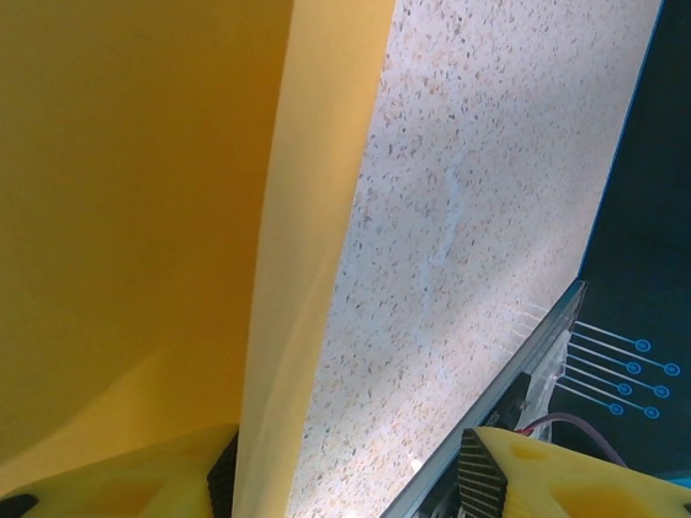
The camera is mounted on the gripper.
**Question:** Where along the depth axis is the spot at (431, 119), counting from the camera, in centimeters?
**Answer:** It's 17.4 centimeters away.

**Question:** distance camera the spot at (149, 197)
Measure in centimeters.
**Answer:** Somewhere near 9.5 centimeters.

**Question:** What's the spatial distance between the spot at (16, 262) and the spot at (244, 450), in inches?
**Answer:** I get 2.0 inches.

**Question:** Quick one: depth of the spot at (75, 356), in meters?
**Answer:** 0.093 meters.

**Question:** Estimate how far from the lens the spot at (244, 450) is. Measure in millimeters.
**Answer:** Maybe 83 millimeters.

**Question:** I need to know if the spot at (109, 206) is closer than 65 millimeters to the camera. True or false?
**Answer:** false

